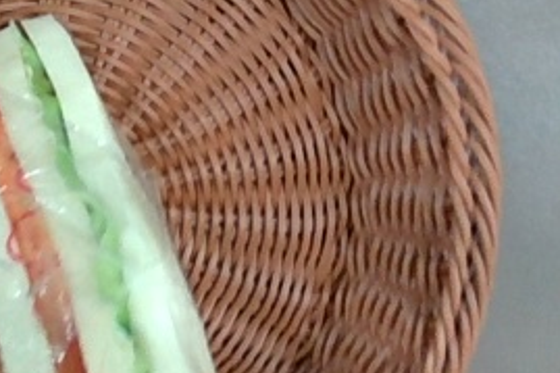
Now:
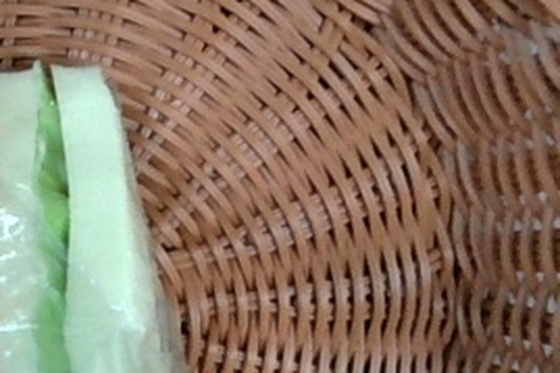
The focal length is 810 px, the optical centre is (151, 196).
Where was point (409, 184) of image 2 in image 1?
[295, 74]
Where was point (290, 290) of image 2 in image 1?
[220, 161]
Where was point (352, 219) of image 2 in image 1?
[257, 104]
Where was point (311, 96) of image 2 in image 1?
[212, 20]
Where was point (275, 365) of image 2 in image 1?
[220, 219]
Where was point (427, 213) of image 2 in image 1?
[314, 93]
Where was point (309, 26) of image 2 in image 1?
out of view
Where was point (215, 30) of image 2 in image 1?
out of view
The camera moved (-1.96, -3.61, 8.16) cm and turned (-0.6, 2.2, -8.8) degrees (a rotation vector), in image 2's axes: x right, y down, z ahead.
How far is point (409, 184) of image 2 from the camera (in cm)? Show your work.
Same point in image 1: (295, 74)
Lens distortion: small
Without the rotation = (295, 74) rotated by (0.6, -2.2, 8.8) degrees = (281, 87)
Disparity in x = 281 - 409 = -128 px
Pixels from centre = 281 - 151 = 130 px
Depth = (focal length * move right - pixels from centre * move ahead) / disparity = (810 * (-1.96) - 130 * 8.16) / (-128) = (-1587.6 - 1060.8) / (-128) = -2648.4 / (-128) = 20.7 cm
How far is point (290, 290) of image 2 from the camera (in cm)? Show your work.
Same point in image 1: (220, 161)
Lens distortion: small
Without the rotation = (220, 161) rotated by (0.6, -2.2, 8.8) degrees = (194, 161)
Disparity in y = 161 - 290 = -129 px
Pixels from centre = 161 - 196 = -35 px
Depth = (focal length * move down - pixels from centre * move ahead) / disparity = (810 * (-3.61) - (-35) * 8.16) / (-129) = (-2924.1 - (-285.6)) / (-129) = -2638.5 / (-129) = 20.5 cm
